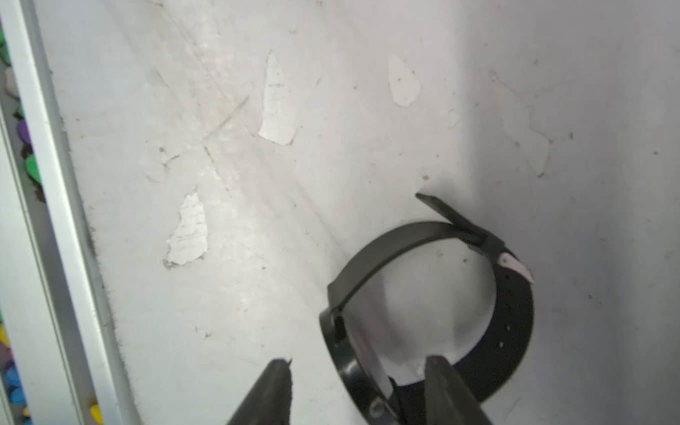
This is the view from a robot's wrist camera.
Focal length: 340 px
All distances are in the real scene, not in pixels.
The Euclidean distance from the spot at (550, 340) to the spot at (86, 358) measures 8 inches.
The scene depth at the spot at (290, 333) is 6 inches.
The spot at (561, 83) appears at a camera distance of 5 inches.
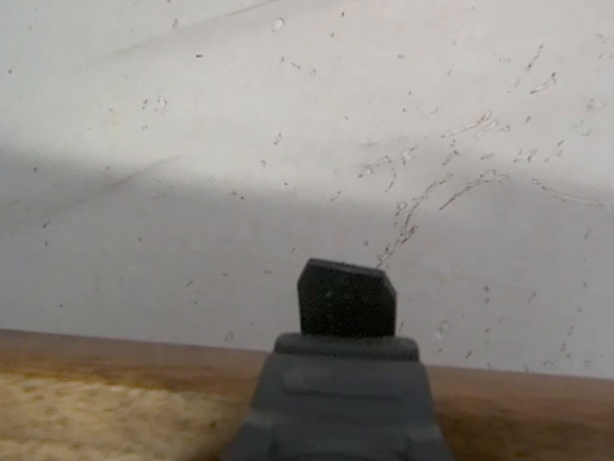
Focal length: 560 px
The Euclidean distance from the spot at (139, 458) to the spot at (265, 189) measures 4 inches.
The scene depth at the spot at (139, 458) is 4 inches.
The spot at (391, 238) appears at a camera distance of 8 inches.
